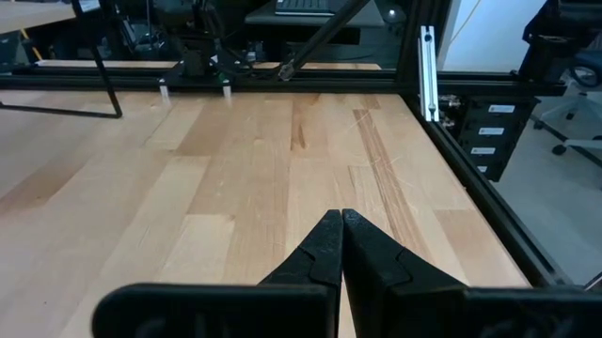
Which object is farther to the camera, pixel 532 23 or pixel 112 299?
pixel 532 23

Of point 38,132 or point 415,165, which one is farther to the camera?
point 38,132

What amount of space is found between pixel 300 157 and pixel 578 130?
2.647m

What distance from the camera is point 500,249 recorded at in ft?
0.856

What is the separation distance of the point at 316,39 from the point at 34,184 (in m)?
0.416

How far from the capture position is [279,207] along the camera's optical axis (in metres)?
0.298

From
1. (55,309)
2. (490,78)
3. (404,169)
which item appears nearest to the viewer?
(55,309)

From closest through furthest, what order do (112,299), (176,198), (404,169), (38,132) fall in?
(112,299), (176,198), (404,169), (38,132)

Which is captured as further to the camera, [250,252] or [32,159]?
[32,159]

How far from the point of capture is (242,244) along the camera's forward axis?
25.9 centimetres

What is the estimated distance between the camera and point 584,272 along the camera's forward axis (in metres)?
1.224

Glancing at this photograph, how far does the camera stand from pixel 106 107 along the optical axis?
0.474 meters

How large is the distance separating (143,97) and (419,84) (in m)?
0.471

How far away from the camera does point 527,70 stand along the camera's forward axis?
0.545m

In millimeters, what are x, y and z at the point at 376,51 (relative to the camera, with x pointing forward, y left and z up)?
(798, -192, 319)

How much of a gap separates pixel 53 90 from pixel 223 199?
0.452 metres

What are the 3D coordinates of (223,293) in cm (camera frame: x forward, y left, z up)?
(3.5, 0.9, -1.4)

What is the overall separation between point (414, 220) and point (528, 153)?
217.2 cm

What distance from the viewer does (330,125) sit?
44.0 cm

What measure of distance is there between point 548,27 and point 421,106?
9.96 inches

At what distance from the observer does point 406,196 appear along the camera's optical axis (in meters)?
0.315

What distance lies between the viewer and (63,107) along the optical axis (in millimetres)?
471

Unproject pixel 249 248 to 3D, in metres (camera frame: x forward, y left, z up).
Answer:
(0.256, 0.046, -0.064)
